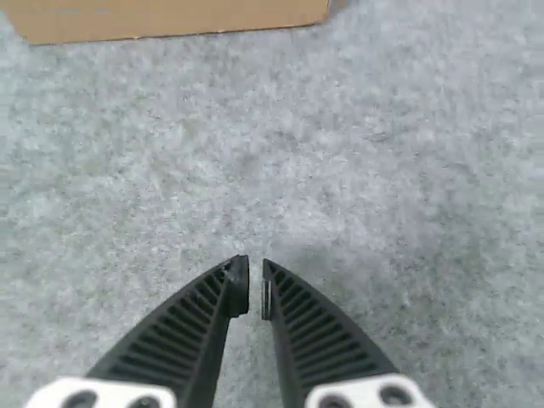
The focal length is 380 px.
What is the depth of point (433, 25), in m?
0.252
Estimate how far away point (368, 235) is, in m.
0.182
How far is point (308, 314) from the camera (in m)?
0.102
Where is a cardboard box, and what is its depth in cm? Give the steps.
Location: (48, 21)
Edge pixels: (12, 22), (317, 22)
Size in the image = 317 - 12 = 305 px
Actual size ≈ 18.2 cm
Depth = focal length × actual size / size in the image = 380 × 18.2 / 305 = 22.7 cm
